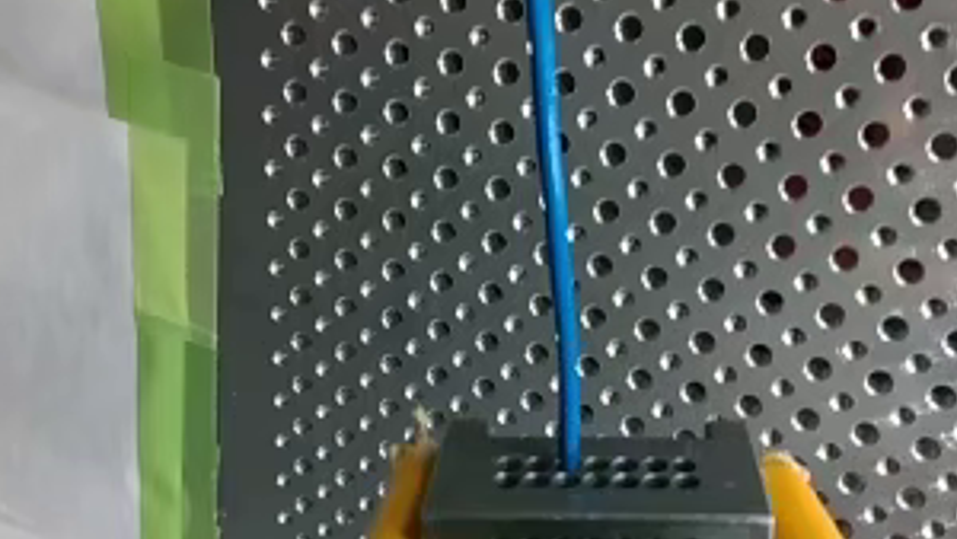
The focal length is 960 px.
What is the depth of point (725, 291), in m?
0.325
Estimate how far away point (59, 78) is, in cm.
37.7
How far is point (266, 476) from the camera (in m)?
0.424
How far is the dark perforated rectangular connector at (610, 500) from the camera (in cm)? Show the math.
True size ≈ 4.0 cm
Endpoints: (425, 500), (767, 500)
Size in the image = 767 − 425 = 342 px
Depth = focal length × true size / size in the image = 960 × 4.0 / 342 = 11.2 cm
